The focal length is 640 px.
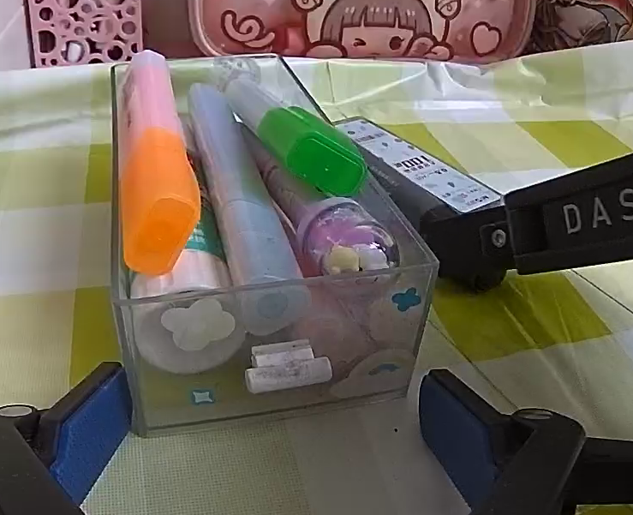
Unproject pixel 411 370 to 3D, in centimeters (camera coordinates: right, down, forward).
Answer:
(2.5, 3.0, 16.5)

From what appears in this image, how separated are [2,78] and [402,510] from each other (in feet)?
0.777

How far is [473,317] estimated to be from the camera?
19.8 cm

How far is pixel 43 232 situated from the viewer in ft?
0.728

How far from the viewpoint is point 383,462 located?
15.2 centimetres

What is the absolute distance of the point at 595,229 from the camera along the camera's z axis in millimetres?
114

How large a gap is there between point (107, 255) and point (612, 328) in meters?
0.173

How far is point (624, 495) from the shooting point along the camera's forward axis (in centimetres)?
9.1

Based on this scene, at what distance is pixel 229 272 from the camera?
0.497 ft

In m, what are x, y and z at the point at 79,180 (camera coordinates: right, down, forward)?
(-0.099, -0.032, 0.255)

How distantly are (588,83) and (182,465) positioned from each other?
31.2cm

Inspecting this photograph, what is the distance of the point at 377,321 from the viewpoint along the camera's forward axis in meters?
0.151

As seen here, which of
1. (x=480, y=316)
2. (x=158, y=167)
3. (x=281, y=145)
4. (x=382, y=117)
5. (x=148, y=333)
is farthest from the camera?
(x=382, y=117)

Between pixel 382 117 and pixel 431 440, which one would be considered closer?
pixel 431 440

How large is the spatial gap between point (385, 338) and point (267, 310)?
0.106 ft

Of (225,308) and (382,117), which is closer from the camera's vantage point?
(225,308)

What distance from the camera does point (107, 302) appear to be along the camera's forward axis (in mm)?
194

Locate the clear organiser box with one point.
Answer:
(273, 310)
